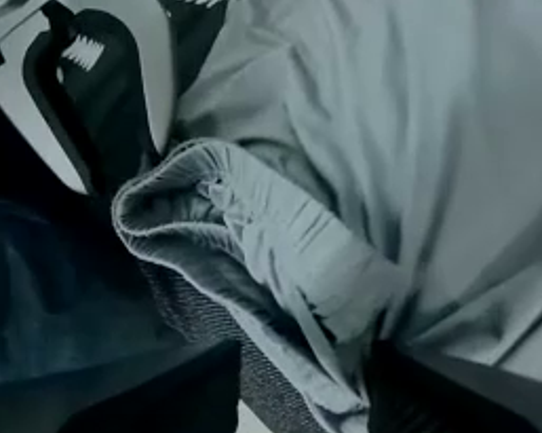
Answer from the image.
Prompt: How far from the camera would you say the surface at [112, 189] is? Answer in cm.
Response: About 28.7 cm

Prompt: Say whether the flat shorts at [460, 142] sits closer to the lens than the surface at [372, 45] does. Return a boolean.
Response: True

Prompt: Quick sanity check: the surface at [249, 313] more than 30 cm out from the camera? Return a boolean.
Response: False

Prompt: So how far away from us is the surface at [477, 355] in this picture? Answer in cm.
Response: About 10.6 cm

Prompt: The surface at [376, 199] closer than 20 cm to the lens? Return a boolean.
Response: True

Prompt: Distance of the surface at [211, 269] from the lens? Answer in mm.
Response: About 153 mm

